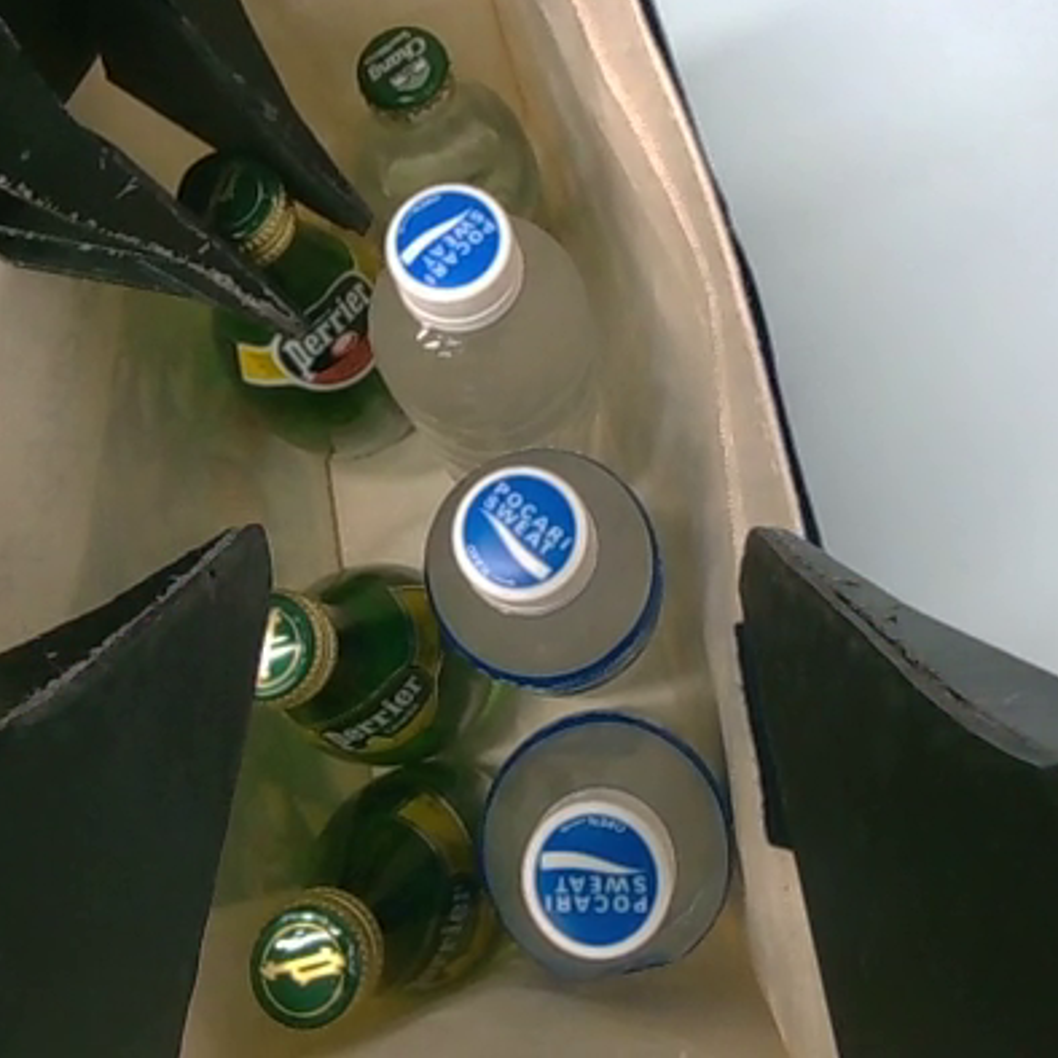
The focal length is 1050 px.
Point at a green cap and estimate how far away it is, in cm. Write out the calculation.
Position in the image: (318, 951)
Endpoints: (280, 916), (352, 1003)
Size in pixels = √((352 - 280)² + (1003 - 916)²) = 113 px
Real size ≈ 2.4 cm
Depth = focal length · real size / size in pixels = 1050 · 2.4 / 113 = 22.3 cm
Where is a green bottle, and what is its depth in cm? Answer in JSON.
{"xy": [358, 664], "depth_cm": 28.5}
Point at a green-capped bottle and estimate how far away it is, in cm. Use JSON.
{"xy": [312, 382], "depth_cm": 33.1}
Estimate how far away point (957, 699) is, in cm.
8.5
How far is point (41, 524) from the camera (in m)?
0.253
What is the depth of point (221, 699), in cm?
12.6
